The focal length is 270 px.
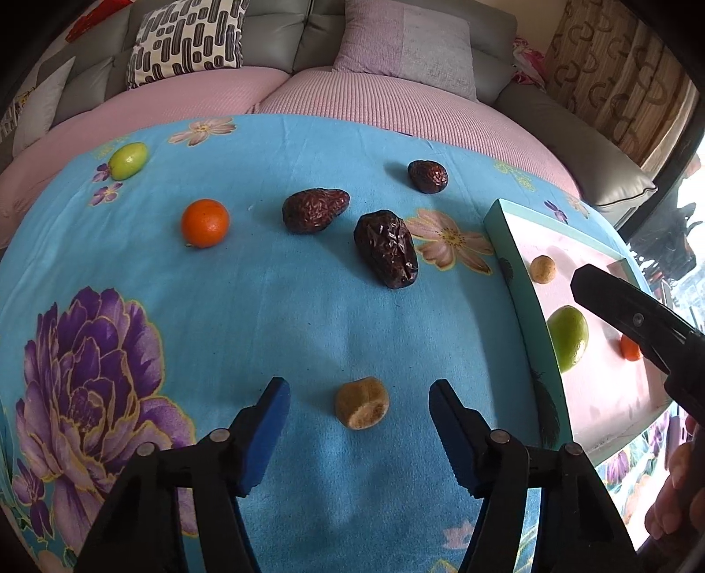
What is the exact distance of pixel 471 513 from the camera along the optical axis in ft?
0.350

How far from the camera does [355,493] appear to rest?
108 millimetres

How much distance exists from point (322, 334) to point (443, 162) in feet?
0.851

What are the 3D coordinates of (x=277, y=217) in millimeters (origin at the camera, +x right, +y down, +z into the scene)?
(-59, -69, 185)

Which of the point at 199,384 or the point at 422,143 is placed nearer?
the point at 199,384

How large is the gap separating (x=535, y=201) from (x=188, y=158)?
0.429 m

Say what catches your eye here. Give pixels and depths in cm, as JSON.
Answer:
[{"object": "tray", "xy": [520, 290], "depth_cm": 17.3}, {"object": "small tan fruit", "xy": [361, 408], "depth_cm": 11.4}, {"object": "blue floral cloth", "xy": [273, 308], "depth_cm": 14.8}]

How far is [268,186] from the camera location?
0.658 ft

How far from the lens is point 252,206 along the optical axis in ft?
0.613

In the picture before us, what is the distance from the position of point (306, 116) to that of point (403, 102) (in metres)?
0.228

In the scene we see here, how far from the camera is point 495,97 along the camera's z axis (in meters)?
0.642

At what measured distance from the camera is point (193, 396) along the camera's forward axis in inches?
4.49

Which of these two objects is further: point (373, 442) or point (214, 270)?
point (214, 270)

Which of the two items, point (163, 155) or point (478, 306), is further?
point (163, 155)

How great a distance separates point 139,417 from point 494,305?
0.239 m

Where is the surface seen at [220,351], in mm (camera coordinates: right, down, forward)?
(-72, 22, 129)

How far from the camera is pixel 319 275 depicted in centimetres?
16.6

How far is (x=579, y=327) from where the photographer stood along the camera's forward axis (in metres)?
0.142
